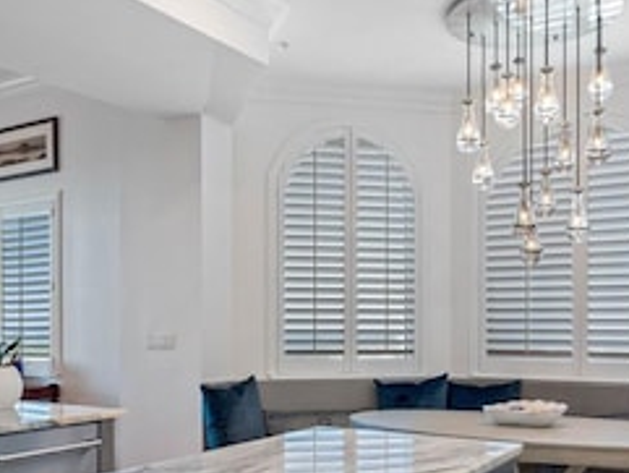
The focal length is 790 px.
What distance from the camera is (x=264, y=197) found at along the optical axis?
564cm

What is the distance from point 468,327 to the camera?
227 inches

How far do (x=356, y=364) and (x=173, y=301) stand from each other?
4.73 ft

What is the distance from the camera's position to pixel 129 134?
17.7ft

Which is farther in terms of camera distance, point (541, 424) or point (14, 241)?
point (14, 241)

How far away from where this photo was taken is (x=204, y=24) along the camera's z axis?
3.79m

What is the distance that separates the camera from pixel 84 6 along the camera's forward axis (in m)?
3.37

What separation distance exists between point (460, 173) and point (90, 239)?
2.74 metres

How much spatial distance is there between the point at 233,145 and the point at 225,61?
1.42 meters

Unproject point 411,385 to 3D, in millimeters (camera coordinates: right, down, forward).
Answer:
(674, 1056, 5499)

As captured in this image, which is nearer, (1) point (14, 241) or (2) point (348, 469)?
(2) point (348, 469)

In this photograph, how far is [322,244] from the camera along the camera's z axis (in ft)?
18.8

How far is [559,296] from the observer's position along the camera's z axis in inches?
216

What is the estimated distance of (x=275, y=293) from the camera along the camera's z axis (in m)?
5.61

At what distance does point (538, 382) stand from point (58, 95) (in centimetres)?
404

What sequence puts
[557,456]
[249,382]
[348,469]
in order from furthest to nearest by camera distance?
[249,382] → [557,456] → [348,469]

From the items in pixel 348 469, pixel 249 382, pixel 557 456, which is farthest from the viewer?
pixel 249 382

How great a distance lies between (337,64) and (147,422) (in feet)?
8.80

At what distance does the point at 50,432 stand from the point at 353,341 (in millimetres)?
2752

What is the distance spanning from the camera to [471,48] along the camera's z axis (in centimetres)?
497

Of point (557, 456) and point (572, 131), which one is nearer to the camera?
point (557, 456)

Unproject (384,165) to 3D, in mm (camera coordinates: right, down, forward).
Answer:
(514, -501, 5906)

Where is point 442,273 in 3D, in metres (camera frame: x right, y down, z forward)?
(0.94, 0.28, 5.84)
